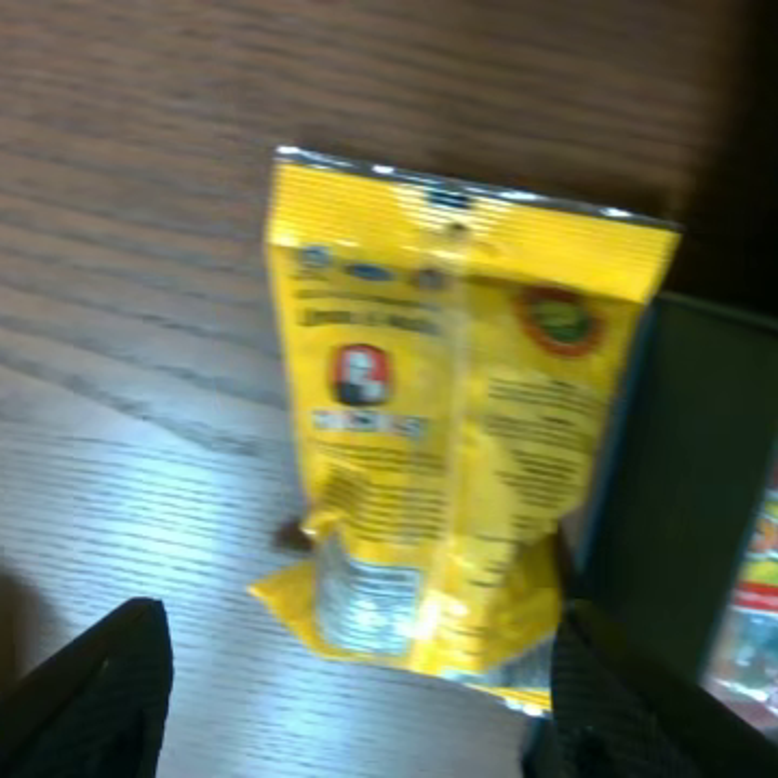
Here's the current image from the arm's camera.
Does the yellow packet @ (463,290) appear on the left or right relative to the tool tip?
right

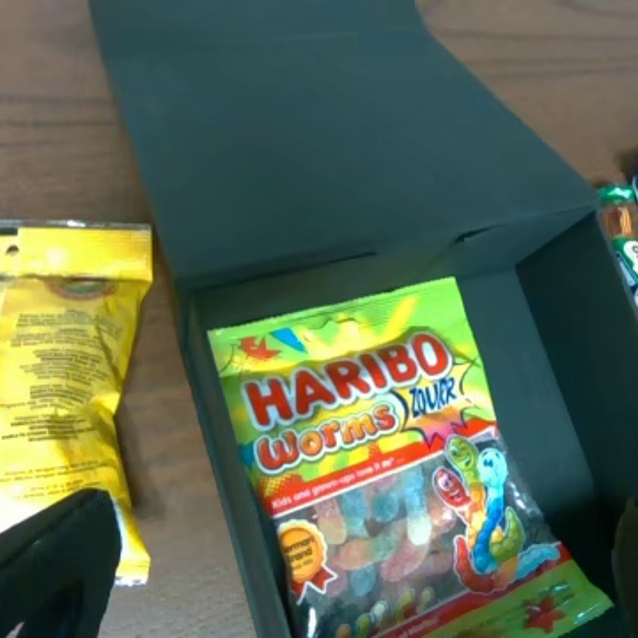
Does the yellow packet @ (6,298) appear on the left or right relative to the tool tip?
left

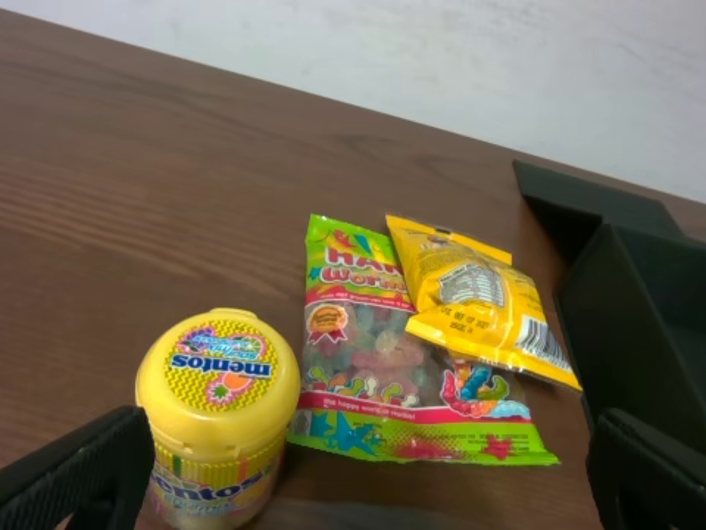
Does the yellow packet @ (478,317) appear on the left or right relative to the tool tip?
right

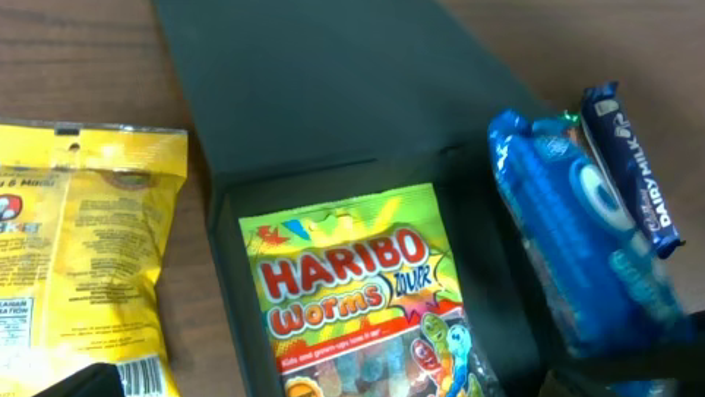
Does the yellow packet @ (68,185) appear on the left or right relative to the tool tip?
left

